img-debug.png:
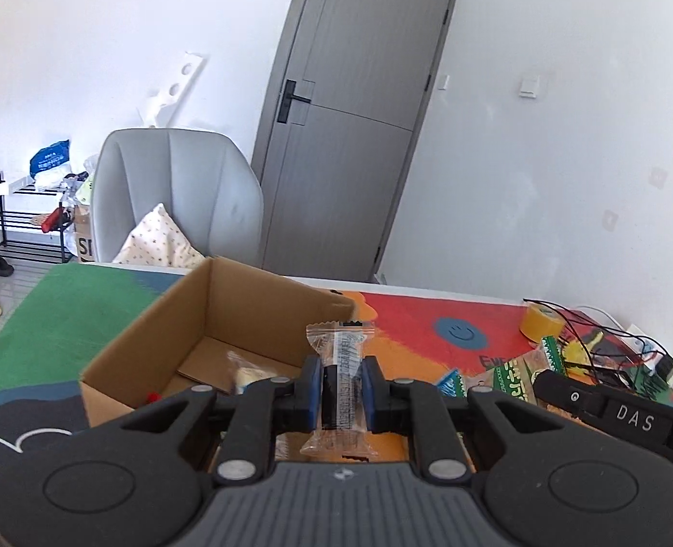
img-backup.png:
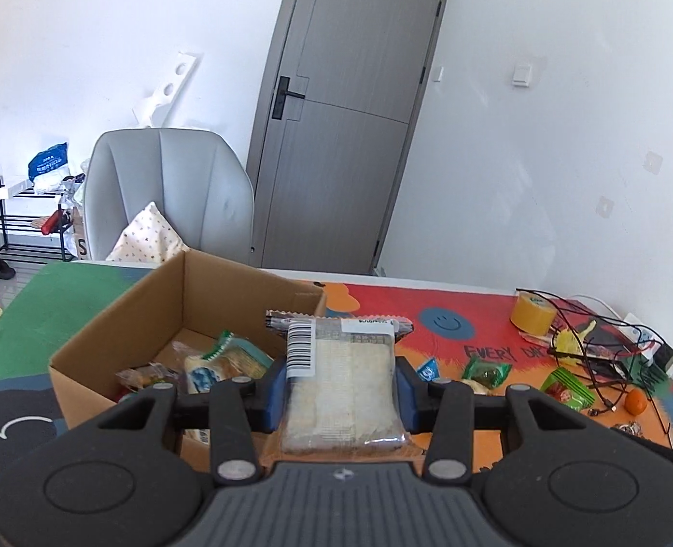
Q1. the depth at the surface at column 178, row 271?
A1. 33.3 cm

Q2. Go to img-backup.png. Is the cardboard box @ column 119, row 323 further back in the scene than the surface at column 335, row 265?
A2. No

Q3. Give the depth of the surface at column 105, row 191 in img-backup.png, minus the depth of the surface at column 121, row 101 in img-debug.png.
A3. -76.2 cm

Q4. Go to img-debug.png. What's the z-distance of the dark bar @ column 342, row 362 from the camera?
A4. 13.3 cm

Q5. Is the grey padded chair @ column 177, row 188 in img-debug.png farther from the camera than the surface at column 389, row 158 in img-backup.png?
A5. No

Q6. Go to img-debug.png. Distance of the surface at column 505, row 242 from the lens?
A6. 118.9 cm

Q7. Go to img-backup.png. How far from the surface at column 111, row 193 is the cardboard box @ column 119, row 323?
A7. 60.0 cm

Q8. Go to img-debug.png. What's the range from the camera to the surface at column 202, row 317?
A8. 35.0 cm

